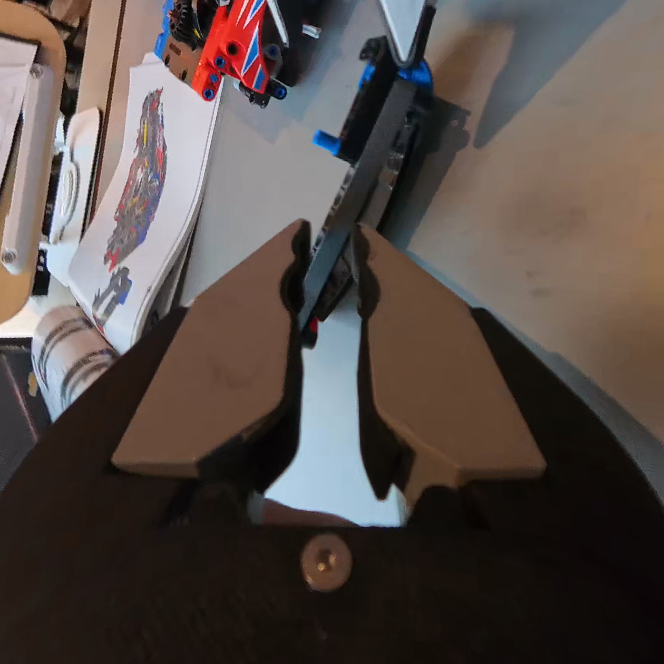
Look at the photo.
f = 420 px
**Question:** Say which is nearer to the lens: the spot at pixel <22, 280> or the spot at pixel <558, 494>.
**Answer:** the spot at pixel <558, 494>

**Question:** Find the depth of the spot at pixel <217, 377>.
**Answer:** 3.2 in

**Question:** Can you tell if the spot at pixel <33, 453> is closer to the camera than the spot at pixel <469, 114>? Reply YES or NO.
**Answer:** YES

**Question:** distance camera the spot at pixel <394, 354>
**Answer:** 3.3 in

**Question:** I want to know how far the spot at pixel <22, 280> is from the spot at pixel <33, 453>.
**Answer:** 18.0 in

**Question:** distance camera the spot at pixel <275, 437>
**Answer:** 2.9 in

